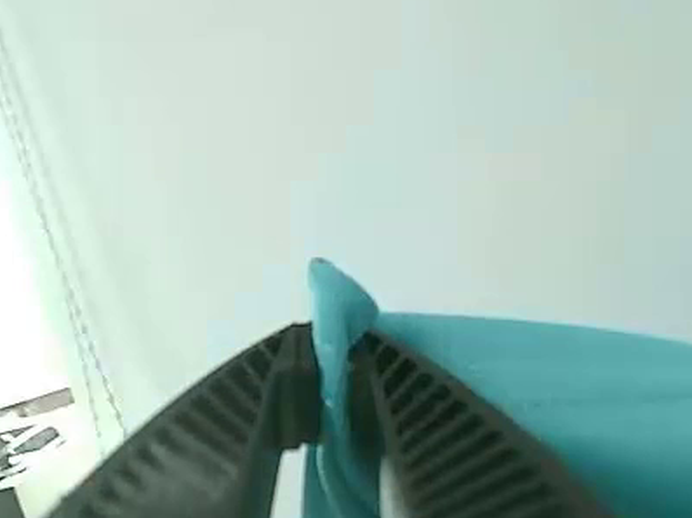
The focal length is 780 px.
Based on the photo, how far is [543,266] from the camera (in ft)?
1.77

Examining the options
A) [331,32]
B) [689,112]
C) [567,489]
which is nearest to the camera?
[567,489]

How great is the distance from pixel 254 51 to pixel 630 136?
0.880ft

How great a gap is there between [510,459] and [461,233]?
45.9 centimetres

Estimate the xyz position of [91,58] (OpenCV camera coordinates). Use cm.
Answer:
(-19.4, -15.3, 59.9)

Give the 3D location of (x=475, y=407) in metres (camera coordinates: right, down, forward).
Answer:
(0.018, 0.020, 0.108)

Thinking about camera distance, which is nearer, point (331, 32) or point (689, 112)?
point (689, 112)

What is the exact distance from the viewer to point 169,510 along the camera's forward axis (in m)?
0.09

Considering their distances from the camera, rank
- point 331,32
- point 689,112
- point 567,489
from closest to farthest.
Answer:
point 567,489, point 689,112, point 331,32

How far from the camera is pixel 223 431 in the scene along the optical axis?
0.10 meters

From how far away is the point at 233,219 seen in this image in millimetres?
596

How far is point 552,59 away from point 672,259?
155 mm

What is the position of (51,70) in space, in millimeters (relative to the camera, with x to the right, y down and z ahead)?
(-228, -146, 610)

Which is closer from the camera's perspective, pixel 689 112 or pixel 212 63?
pixel 689 112

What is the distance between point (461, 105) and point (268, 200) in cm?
16.0

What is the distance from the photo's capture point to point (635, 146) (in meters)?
0.51

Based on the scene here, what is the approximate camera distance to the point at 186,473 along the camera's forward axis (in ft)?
0.32

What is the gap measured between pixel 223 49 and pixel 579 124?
0.26 m

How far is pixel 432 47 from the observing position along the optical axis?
1.733 feet

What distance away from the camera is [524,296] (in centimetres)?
54.8

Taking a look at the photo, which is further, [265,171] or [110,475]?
[265,171]

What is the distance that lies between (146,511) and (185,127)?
52.5cm

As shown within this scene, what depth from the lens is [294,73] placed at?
558mm
